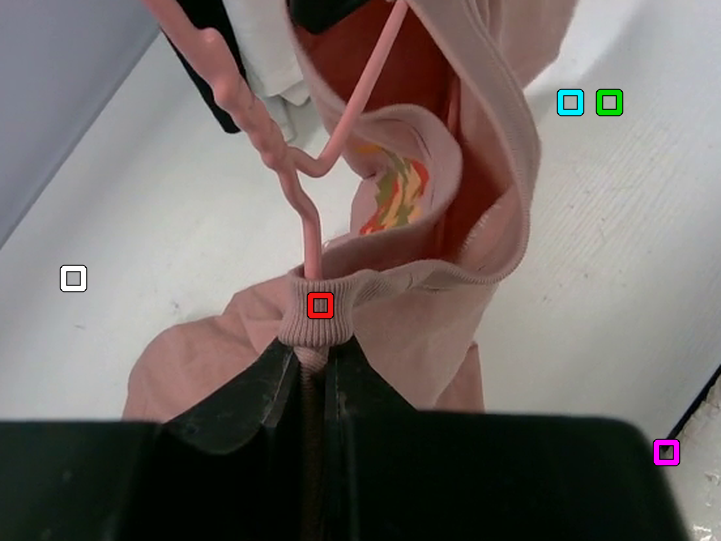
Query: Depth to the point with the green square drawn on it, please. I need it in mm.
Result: 436mm.
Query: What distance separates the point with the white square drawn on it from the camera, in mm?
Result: 575mm.
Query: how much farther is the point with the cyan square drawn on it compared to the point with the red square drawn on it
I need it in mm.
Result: 324mm.
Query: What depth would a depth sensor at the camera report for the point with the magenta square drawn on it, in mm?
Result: 34mm.
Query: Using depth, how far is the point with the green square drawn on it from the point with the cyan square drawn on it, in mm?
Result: 30mm.
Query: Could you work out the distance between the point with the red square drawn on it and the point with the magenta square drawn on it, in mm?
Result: 93mm.
